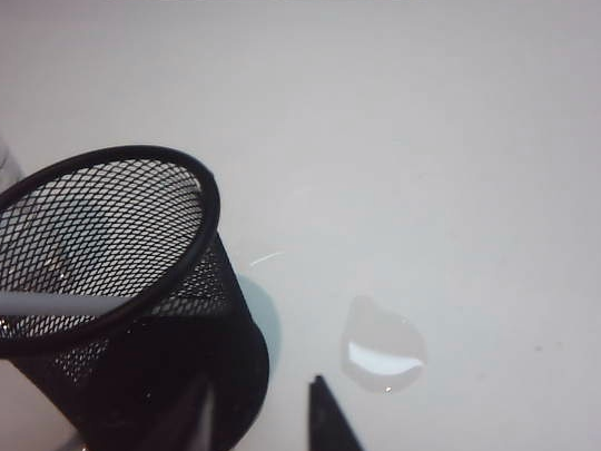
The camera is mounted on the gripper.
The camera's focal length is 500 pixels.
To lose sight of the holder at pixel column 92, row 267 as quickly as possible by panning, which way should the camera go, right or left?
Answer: right
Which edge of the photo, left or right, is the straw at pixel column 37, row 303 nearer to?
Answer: left
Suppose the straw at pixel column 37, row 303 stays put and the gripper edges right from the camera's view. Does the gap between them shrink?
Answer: no
